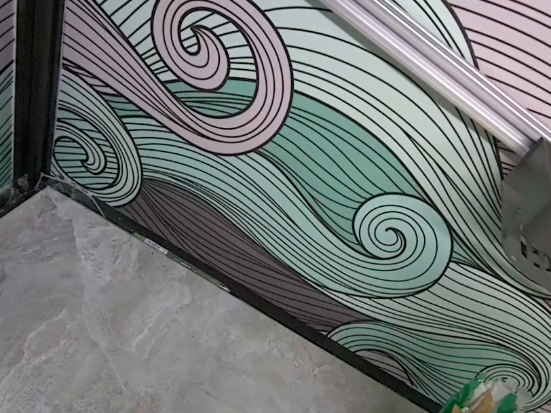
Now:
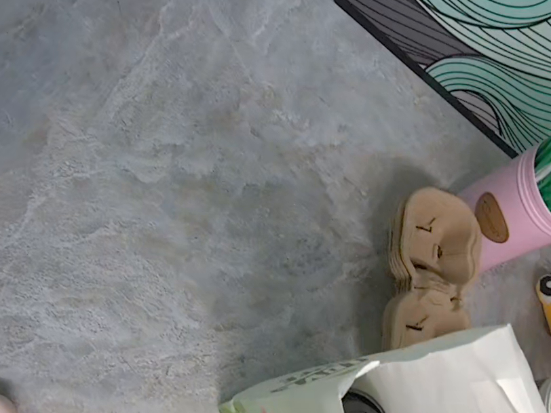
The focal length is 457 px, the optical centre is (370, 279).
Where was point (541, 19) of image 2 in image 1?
[422, 288]
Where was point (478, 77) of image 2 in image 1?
[378, 338]
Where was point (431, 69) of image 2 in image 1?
[333, 334]
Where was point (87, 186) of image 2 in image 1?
out of view
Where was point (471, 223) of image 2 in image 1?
out of view
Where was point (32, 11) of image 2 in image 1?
out of view
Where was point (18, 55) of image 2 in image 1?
out of view
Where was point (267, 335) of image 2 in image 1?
out of view
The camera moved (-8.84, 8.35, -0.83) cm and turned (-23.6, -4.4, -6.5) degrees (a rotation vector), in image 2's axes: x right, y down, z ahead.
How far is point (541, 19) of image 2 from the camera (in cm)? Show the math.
Same point in image 1: (422, 288)
Lens distortion: small, but non-square pixels can throw off triangulation
Depth by eye ~ 58.3 cm
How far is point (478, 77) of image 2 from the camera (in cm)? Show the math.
Same point in image 1: (378, 338)
Lens distortion: small, but non-square pixels can throw off triangulation
Depth by eye ~ 67.4 cm
